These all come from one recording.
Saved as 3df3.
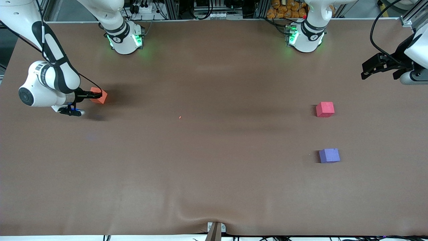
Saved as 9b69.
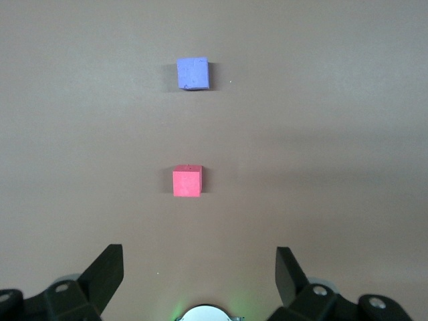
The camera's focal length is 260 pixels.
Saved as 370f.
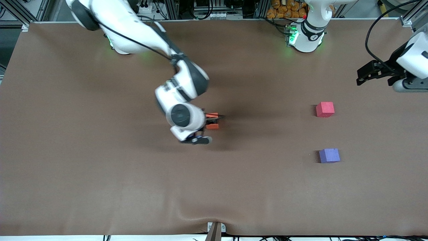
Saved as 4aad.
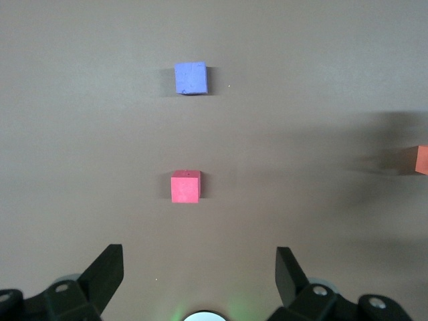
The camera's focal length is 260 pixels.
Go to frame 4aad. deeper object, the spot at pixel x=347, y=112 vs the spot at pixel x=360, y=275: the spot at pixel x=360, y=275
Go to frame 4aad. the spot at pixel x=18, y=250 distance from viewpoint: 67.9 cm
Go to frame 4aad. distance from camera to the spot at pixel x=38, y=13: 55.3 cm
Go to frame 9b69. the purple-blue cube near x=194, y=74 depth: 52.7 cm
